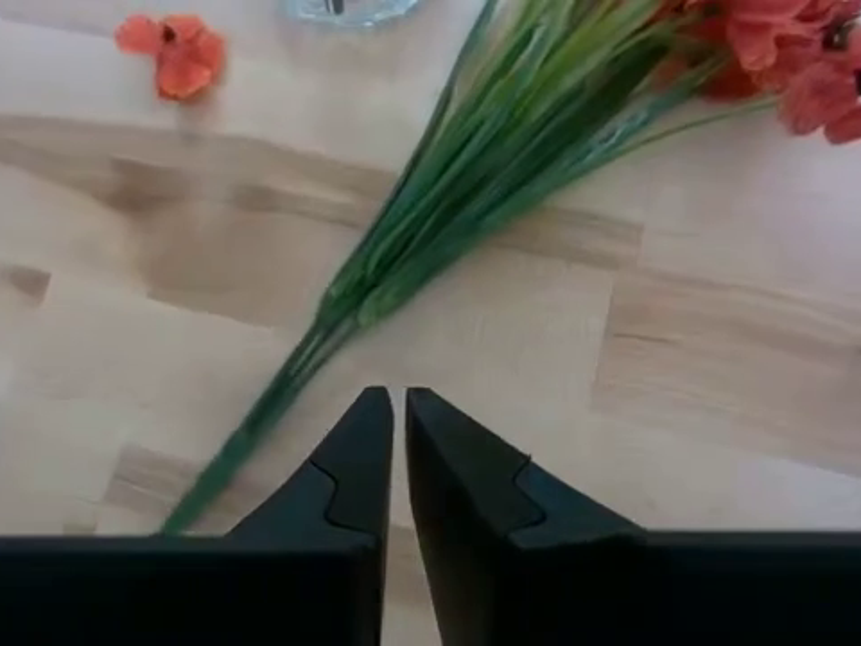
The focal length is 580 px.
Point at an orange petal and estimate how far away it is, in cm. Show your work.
Location: (139, 33)
Edge pixels: (115, 34), (160, 34)
Span in the image = 160 - 115 = 45 px
Real span ≈ 1.6 cm
Depth = focal length * real span / span in the image = 580 * 1.6 / 45 = 20.6 cm
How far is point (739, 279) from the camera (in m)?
0.159
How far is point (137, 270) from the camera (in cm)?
18.7
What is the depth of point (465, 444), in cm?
7.9
